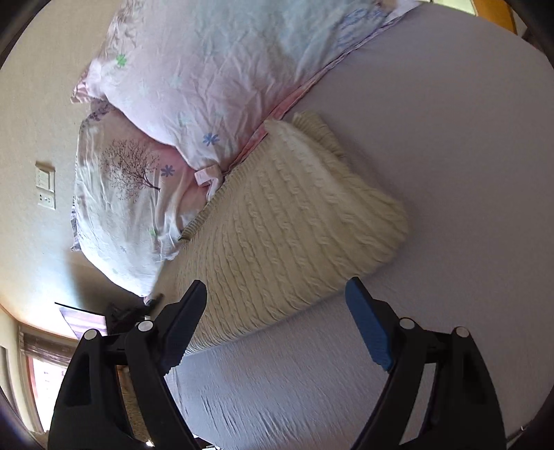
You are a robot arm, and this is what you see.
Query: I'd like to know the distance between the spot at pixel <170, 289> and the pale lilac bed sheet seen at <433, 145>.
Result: 46.0 cm
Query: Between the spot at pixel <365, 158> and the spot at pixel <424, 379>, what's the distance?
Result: 17.6 cm
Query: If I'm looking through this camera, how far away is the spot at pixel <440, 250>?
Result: 10.4 cm
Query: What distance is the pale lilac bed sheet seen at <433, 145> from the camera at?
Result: 12.2 cm
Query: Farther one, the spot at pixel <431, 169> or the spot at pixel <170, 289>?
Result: The spot at pixel <170, 289>
